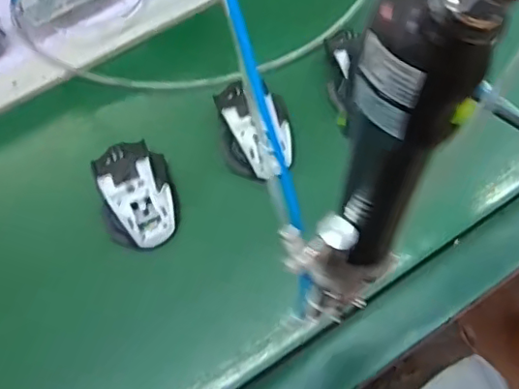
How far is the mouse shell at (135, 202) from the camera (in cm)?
57.0
